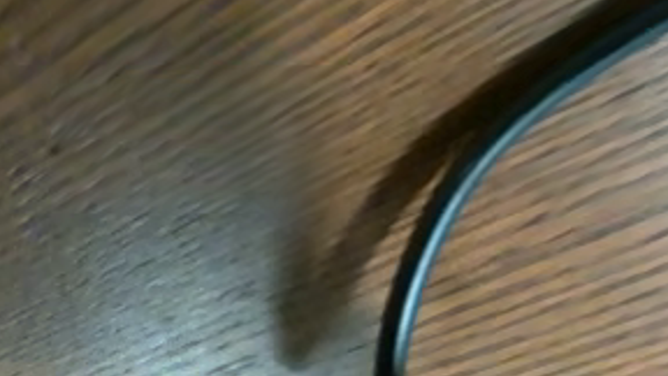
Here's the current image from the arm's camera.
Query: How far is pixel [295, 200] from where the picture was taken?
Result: 3.5 in
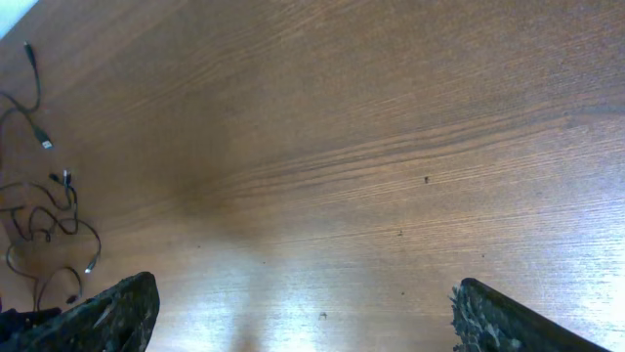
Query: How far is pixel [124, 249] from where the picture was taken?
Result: 23.3 in
